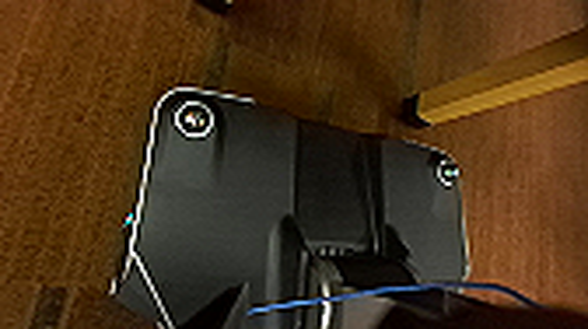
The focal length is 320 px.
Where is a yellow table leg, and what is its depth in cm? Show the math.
Location: (498, 82)
Edges: (499, 65), (513, 100)
Size in the image = √((513 - 499)² + (100 - 65)²) = 38 px
True size ≈ 10.0 cm
Distance = focal length × true size / size in the image = 320 × 10.0 / 38 = 84.2 cm
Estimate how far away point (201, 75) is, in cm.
77.9
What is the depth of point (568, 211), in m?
1.490
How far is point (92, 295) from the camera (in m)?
0.645
